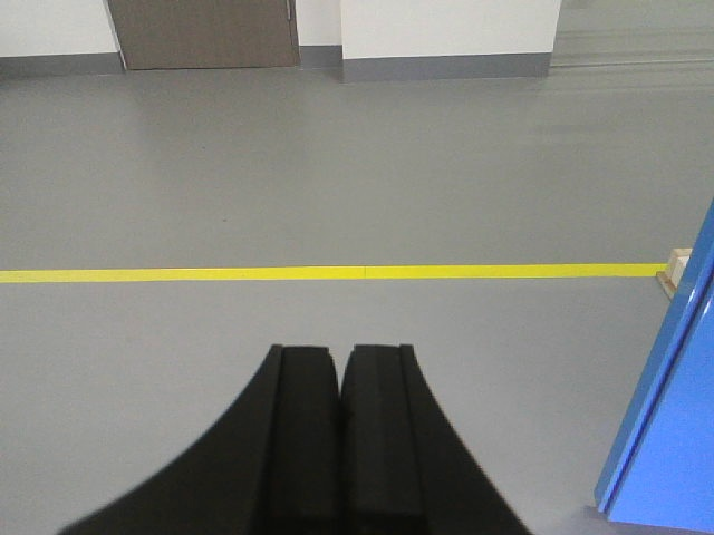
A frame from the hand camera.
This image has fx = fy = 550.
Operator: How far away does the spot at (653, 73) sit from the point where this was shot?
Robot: 8.4 feet
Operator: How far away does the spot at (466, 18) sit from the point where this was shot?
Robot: 8.2 feet
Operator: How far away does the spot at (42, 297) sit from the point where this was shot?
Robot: 5.0 feet
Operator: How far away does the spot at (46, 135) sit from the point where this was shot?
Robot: 7.9 feet
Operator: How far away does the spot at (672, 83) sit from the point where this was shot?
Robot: 8.0 feet
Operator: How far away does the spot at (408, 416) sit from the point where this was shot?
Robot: 0.3 feet
